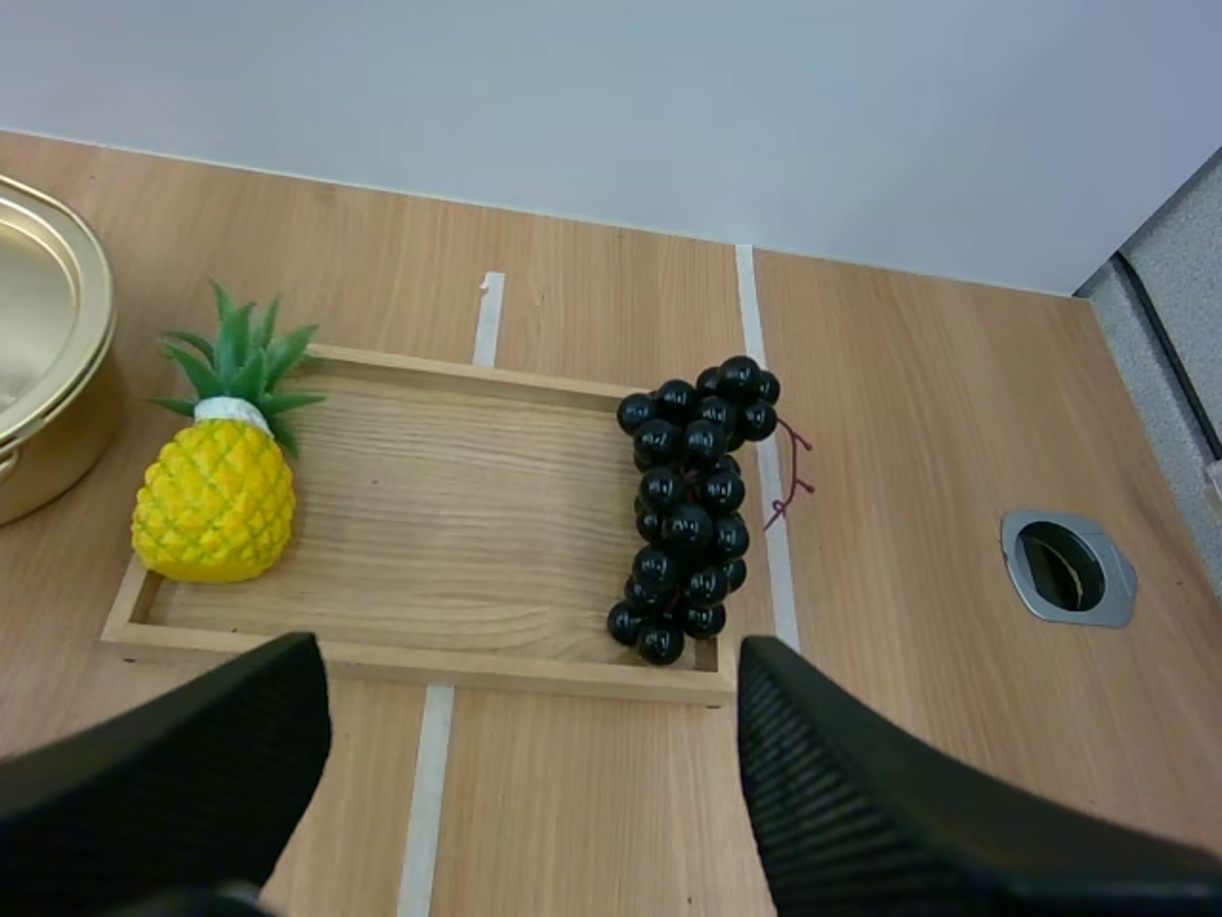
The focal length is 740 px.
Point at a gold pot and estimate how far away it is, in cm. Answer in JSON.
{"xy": [62, 392], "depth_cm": 28.5}
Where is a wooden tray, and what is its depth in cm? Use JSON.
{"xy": [464, 543], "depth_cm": 35.4}
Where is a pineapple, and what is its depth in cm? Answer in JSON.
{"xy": [214, 501], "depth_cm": 28.3}
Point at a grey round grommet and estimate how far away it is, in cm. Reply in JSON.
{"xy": [1072, 574], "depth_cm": 42.6}
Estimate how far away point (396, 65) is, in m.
0.405
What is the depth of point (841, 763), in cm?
7.6
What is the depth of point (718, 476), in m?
0.323
